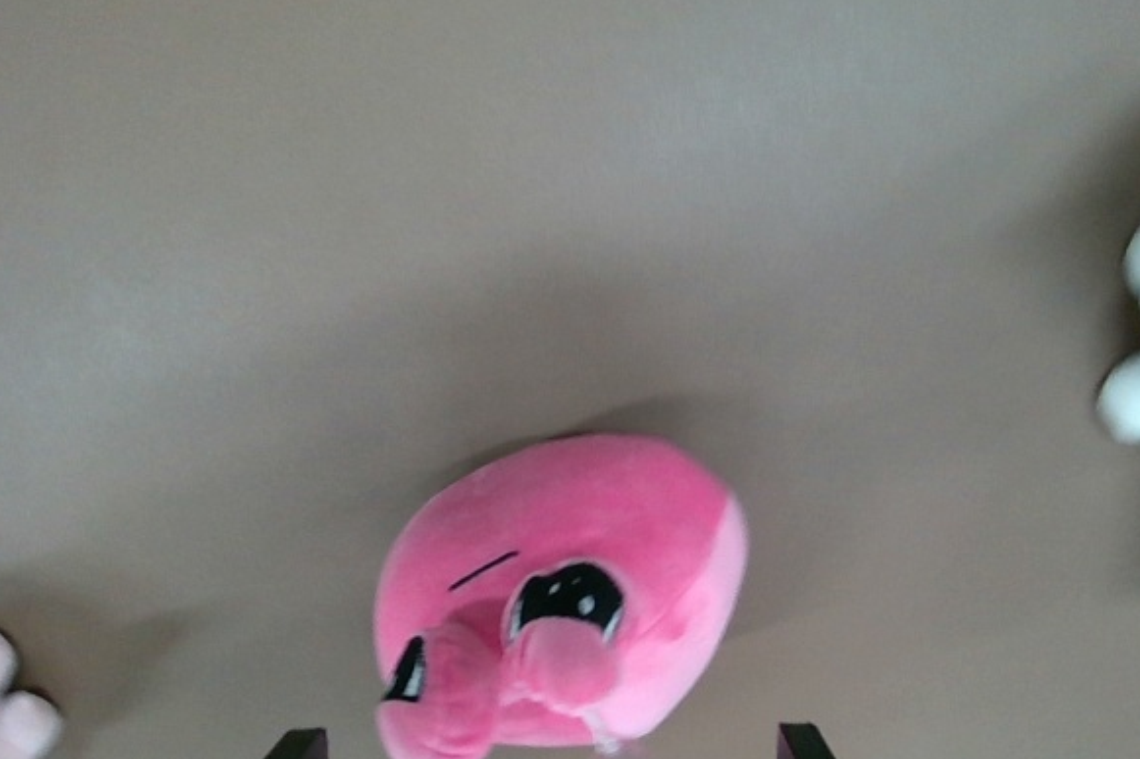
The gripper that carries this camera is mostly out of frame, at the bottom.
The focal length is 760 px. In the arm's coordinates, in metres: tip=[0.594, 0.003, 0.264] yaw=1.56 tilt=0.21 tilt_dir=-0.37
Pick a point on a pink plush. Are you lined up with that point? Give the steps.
Pink plush: at (558, 591)
Where the gripper would land: (606, 468)
Offset right in the image ≈ -0.013 m
Offset up in the image ≈ -0.020 m
Image right, in the arm's axes = (cos(yaw), sin(yaw)) = (cos(1.56), sin(1.56)) = (0.011, 1.000)
Image up, in the arm's axes = (-sin(yaw), cos(yaw)) = (-1.000, 0.011)
Move = offset right × image right + offset up × image up = -0.013 × (0.011, 1.000) + (-0.020) × (-1.000, 0.011) = (0.020, -0.013) m
Target = tip + move = (0.594, 0.003) + (0.020, -0.013) = (0.614, -0.010) m
Distance to move = √(0.020² + (-0.013)²) = 0.024 m
Lined up (within 0.02 m)? 0.024 ≥ 0.02, so no
